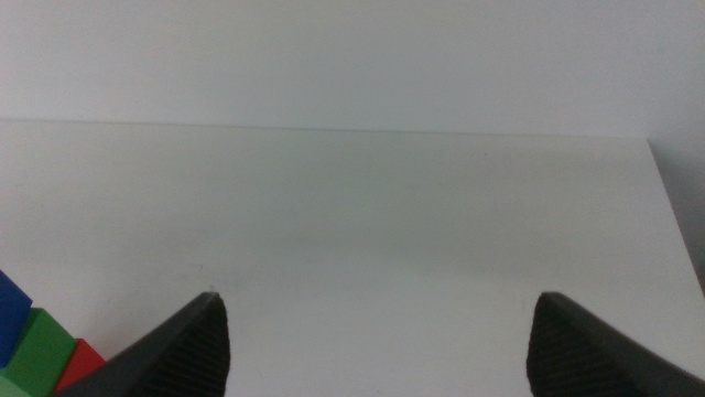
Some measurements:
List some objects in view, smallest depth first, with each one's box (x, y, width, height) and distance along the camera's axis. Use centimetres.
- blue block: [0, 270, 32, 98], 33.3 cm
- green block: [0, 309, 76, 88], 34.5 cm

